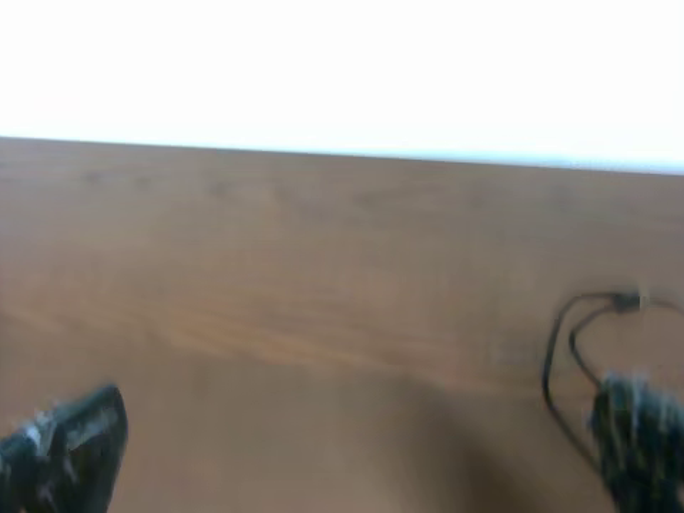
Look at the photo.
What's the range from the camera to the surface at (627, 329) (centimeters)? About 39.0 centimeters.
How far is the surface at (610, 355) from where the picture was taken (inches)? Estimated at 14.7 inches.
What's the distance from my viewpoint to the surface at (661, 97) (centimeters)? It's about 49.8 centimeters away.
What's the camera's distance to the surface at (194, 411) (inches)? 14.4 inches, roughly.
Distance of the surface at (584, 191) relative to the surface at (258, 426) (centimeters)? It's about 44.4 centimeters.
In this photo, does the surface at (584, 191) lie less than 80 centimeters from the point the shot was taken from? Yes.
